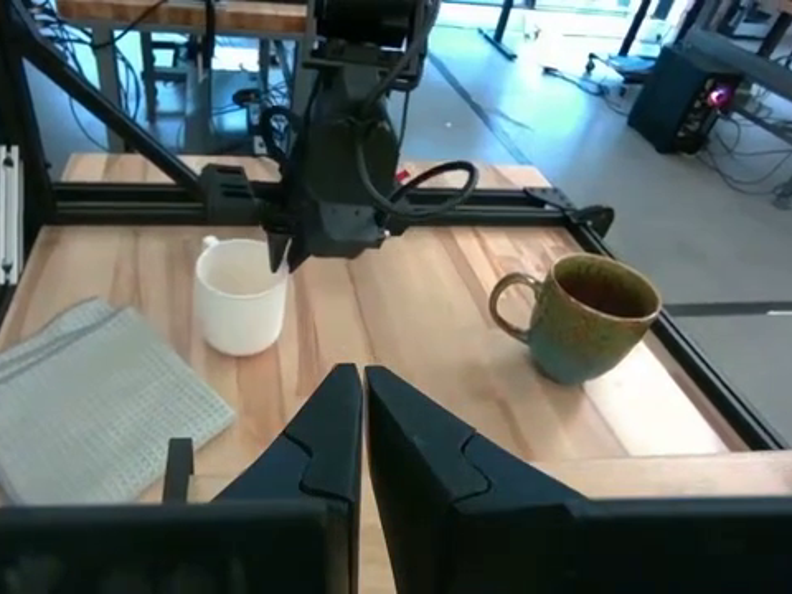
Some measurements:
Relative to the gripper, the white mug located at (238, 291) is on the left.
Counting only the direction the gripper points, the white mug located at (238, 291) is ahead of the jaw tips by 413 millimeters.
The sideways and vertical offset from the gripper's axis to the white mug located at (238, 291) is 96 millimeters to the left and 129 millimeters down.
